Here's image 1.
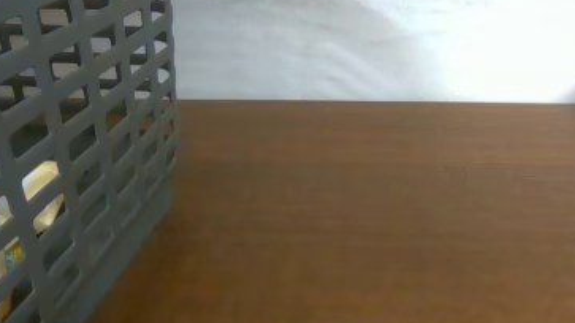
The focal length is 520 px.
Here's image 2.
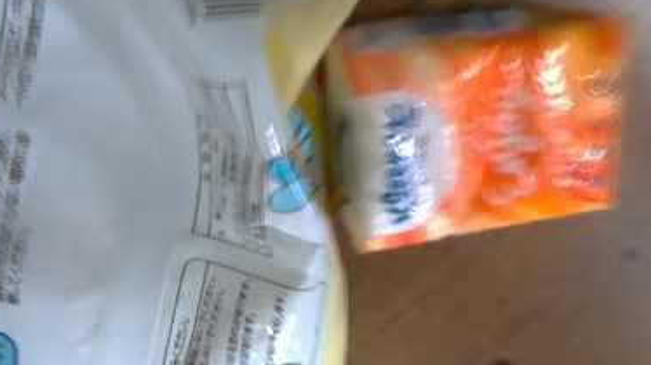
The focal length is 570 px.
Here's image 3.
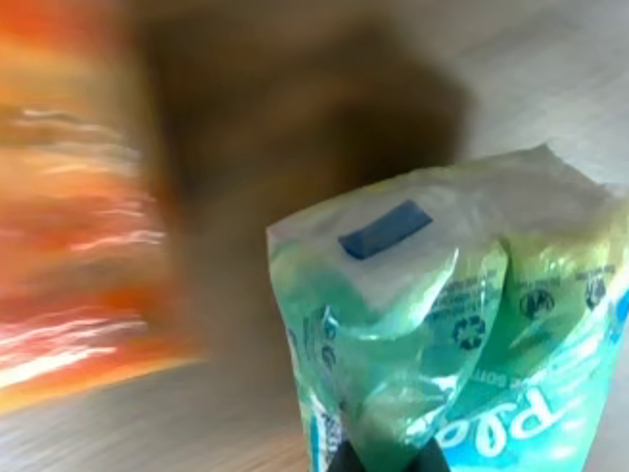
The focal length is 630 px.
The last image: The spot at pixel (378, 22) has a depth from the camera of 9 cm.
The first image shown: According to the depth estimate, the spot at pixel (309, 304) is 34 cm from the camera.
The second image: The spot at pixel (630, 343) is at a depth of 21 cm.
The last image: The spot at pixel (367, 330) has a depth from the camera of 7 cm.
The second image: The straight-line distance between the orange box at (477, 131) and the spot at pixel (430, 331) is 8 cm.
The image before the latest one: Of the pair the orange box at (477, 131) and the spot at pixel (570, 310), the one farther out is the spot at pixel (570, 310).
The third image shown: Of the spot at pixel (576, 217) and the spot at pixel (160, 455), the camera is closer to the spot at pixel (576, 217).
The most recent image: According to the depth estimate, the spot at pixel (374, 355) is 8 cm from the camera.
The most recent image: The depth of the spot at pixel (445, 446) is 9 cm.
